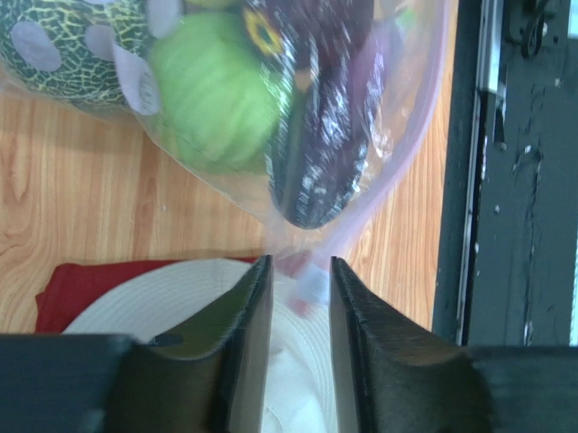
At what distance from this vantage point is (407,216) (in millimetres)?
363

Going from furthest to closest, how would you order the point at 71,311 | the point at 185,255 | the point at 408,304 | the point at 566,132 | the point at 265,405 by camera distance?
the point at 566,132, the point at 408,304, the point at 185,255, the point at 71,311, the point at 265,405

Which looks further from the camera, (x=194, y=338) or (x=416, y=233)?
(x=416, y=233)

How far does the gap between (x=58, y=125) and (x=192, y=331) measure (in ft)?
0.97

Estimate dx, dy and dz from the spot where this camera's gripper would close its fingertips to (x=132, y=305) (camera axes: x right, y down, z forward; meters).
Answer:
(-0.120, 0.046, 0.142)

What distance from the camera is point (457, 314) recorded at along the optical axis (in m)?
0.38

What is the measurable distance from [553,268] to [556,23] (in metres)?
0.25

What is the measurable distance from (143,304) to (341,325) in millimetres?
229

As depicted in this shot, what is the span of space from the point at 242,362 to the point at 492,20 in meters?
0.44

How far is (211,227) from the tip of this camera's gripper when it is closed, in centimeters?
19.4

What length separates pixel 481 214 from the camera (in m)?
0.38

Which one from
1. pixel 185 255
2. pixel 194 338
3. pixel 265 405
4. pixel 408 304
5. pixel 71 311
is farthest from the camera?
pixel 408 304

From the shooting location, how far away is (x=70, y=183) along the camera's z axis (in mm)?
311

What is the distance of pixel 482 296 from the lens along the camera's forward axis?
376 millimetres

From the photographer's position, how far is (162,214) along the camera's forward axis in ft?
1.06

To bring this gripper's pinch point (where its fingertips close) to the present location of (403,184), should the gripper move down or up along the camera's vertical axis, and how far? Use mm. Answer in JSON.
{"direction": "up", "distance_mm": 50}

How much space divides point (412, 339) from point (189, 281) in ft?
0.83

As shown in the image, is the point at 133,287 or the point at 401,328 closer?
the point at 401,328

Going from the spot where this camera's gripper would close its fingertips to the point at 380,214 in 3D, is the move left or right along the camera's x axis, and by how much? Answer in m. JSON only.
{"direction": "right", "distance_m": 0.080}

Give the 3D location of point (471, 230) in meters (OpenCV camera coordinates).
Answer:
(0.181, 0.014, 0.378)

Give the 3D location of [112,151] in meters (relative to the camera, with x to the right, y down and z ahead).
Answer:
(-0.141, -0.052, 0.317)

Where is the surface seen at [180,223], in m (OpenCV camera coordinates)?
(-0.089, 0.006, 0.325)

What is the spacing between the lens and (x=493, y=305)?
37.7cm

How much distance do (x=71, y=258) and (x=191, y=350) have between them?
0.29m

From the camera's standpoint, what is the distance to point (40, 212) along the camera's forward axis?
1.005ft

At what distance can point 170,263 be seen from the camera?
1.042ft

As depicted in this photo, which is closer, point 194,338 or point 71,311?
point 194,338
